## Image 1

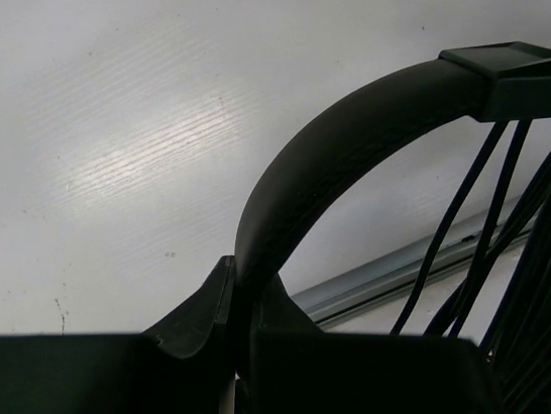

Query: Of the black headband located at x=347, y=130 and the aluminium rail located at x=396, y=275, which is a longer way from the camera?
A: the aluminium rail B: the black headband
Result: A
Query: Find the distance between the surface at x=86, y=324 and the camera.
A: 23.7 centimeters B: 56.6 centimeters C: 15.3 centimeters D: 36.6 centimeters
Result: D
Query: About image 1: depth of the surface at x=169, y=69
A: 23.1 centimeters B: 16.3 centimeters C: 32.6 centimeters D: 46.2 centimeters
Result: C
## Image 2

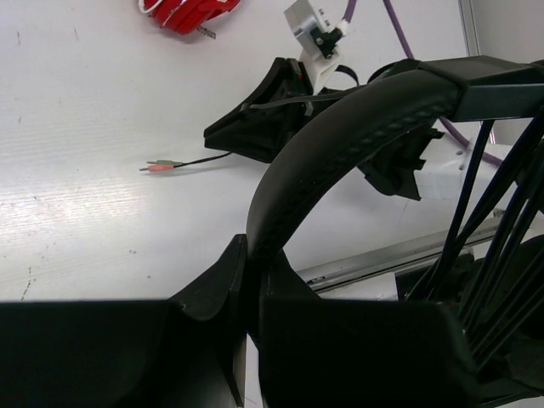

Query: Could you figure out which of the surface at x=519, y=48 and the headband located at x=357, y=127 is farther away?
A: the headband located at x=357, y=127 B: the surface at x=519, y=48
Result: B
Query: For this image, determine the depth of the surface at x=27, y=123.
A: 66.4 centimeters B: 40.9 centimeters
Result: B
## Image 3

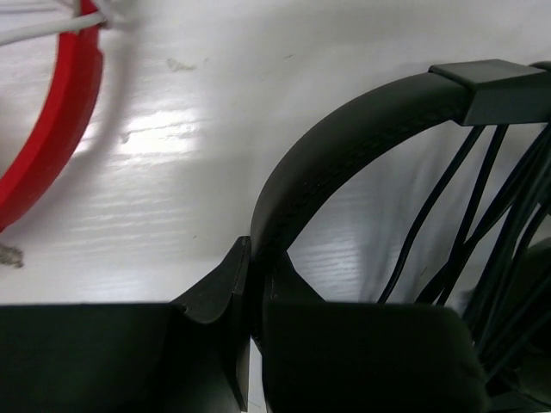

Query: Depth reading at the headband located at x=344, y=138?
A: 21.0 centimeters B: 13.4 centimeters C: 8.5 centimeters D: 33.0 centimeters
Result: C
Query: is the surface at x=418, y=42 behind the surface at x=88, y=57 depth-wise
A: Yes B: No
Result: A
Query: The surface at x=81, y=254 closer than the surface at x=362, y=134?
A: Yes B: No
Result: B
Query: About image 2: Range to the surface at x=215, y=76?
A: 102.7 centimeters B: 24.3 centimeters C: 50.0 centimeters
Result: C
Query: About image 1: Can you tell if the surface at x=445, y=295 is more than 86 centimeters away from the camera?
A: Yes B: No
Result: B
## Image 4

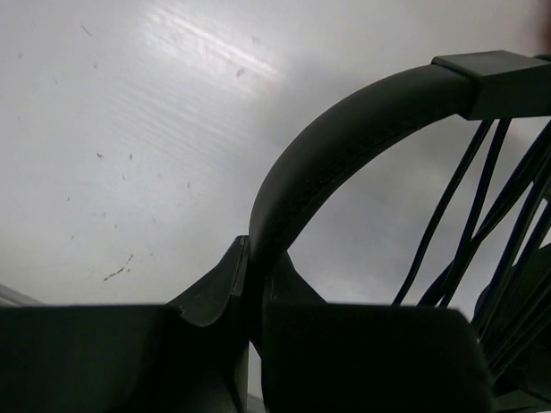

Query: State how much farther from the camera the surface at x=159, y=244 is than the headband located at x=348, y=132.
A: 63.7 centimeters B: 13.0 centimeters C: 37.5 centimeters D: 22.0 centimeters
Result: D
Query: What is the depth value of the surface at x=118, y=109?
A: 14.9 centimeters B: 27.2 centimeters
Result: B
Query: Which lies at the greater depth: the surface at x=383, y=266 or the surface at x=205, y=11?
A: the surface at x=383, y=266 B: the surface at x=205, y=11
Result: A
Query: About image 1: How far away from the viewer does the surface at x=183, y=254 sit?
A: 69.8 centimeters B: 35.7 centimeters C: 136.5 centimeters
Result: B
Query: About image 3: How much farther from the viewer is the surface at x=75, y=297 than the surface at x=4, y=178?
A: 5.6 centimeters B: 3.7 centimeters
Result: A
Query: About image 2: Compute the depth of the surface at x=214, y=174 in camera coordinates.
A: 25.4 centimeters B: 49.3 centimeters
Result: B
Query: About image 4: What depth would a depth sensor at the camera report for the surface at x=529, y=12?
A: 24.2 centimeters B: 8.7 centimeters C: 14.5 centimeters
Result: A
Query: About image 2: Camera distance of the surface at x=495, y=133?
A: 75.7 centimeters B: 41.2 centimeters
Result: A
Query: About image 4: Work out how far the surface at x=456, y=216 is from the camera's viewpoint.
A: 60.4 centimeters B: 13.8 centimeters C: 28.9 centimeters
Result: C
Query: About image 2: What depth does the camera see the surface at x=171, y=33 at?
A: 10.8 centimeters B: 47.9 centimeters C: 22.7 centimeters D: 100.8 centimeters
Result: B
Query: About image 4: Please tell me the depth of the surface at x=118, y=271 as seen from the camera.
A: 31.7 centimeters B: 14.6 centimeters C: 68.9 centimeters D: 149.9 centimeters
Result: A
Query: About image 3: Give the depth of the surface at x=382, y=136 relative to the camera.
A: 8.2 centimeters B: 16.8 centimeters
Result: A
